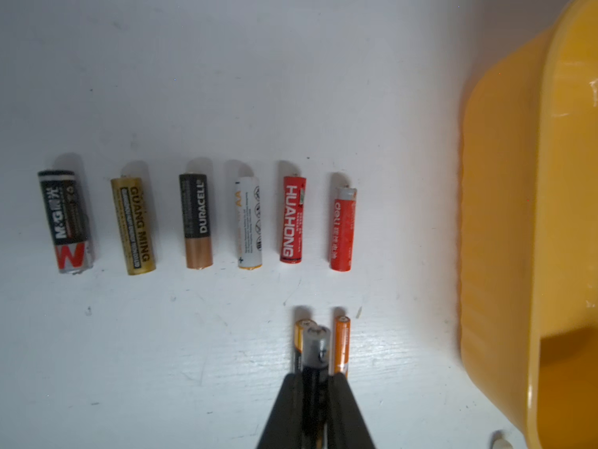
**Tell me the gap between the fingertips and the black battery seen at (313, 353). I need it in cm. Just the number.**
1.7

